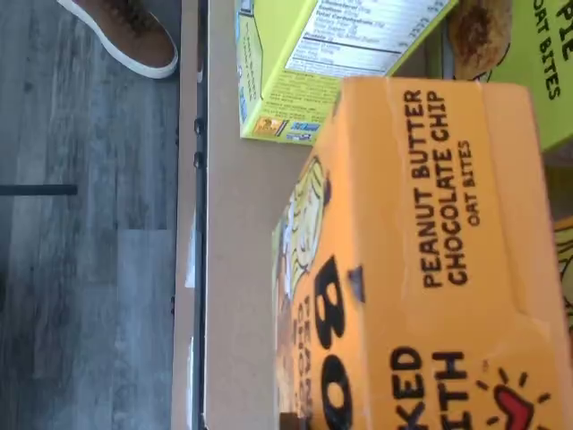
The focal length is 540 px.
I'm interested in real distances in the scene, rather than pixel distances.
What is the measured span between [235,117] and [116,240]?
0.739 metres

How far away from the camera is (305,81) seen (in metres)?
0.225

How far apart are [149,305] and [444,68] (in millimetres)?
760

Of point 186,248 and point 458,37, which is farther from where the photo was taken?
point 186,248

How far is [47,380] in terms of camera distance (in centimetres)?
87.8

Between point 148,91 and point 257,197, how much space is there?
2.795 ft

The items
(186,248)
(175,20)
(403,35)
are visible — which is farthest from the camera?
(175,20)

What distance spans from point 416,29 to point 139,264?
840 millimetres

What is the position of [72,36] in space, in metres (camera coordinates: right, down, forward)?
(-0.427, -0.362, 1.045)

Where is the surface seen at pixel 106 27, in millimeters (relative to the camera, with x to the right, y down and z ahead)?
(-345, -362, 997)

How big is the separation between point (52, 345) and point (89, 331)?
61mm

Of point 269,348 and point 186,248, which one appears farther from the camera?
point 186,248

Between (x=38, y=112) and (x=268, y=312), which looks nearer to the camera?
(x=268, y=312)

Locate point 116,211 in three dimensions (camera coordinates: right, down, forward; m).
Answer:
(-0.318, -0.023, 0.972)

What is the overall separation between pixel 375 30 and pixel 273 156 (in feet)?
0.340

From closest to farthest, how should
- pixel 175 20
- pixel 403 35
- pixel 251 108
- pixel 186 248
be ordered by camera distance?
pixel 403 35, pixel 251 108, pixel 186 248, pixel 175 20

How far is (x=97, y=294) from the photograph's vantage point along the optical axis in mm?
928

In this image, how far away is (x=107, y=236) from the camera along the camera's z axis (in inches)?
37.68

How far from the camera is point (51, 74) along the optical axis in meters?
1.015

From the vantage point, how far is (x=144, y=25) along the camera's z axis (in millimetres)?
1009

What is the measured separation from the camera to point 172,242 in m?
0.980

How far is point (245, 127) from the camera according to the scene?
268 millimetres

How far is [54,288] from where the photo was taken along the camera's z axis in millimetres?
916
